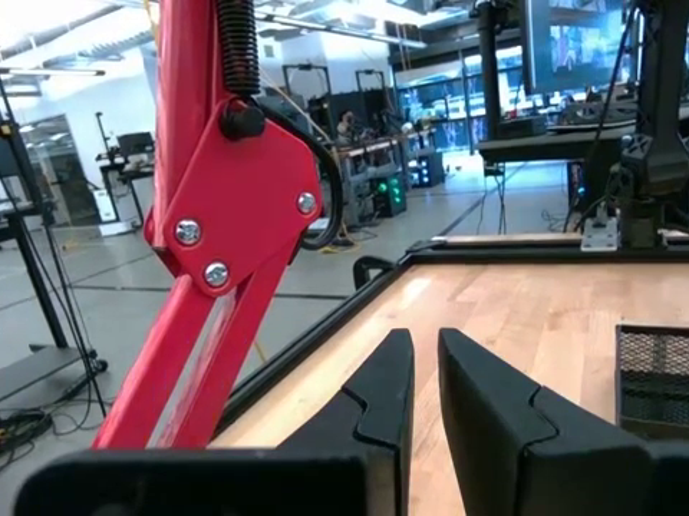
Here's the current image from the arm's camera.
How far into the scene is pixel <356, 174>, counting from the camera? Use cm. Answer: The camera is 510.4 centimetres from pixel <356, 174>.
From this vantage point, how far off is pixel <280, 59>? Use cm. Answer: Maybe 522.1 centimetres.
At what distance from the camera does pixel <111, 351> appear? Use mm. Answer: The camera is 3008 millimetres from pixel <111, 351>.
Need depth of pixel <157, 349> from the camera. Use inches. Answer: 4.9 inches, roughly.
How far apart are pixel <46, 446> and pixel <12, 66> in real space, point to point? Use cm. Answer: It comes to 491.8 centimetres.
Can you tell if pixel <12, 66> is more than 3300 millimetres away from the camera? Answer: yes
